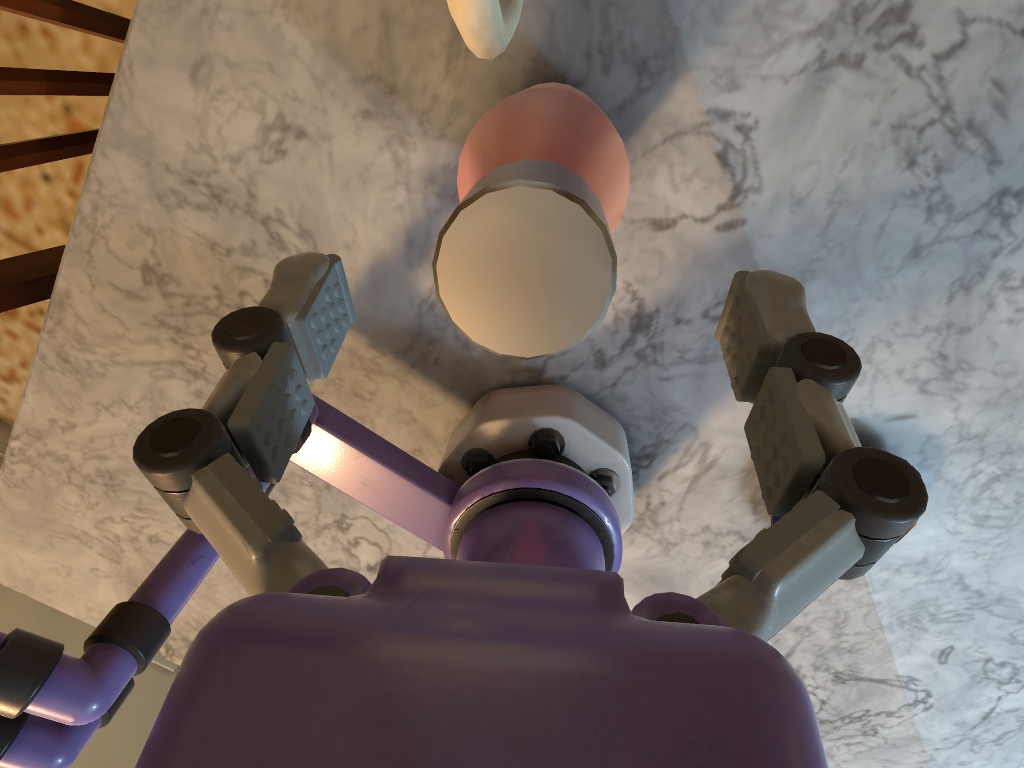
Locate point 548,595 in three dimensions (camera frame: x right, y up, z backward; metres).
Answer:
(0.004, -0.023, -0.063)

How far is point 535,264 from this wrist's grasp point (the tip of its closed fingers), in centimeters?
0.6

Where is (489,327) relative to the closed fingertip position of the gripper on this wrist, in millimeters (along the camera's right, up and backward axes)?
(-10, -7, -8)

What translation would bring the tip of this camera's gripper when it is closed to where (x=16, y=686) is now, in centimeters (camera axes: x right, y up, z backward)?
(-15.7, -11.3, -5.0)

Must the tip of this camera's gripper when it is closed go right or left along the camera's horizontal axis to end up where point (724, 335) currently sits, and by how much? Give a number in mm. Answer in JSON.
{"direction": "right", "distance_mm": 40}

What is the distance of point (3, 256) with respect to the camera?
1.249 meters

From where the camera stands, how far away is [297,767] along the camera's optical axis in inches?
1.92

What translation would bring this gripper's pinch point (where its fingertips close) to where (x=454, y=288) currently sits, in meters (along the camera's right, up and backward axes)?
(-0.018, 0.001, -0.004)

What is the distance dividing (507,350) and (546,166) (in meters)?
0.046

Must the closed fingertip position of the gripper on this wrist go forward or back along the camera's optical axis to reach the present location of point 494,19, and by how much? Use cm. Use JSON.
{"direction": "forward", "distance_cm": 3.5}

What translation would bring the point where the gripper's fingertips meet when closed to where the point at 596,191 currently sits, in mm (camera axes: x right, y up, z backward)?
(21, 37, -45)

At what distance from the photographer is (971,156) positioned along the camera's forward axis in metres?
0.343

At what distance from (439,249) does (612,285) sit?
39mm

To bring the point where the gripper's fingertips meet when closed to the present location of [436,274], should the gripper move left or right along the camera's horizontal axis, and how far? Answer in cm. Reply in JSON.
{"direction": "left", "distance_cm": 2.2}

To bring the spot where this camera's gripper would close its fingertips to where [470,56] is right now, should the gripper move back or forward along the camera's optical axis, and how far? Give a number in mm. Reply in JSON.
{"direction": "forward", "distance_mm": 210}

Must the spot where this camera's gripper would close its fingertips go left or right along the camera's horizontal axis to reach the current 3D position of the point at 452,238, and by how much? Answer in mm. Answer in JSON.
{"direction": "left", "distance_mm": 18}

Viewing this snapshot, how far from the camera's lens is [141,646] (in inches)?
8.17

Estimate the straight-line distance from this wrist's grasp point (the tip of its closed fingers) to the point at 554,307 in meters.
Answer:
0.007

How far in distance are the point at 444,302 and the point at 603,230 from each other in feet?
0.129

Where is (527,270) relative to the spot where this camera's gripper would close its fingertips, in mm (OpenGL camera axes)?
(-1, 5, -1)
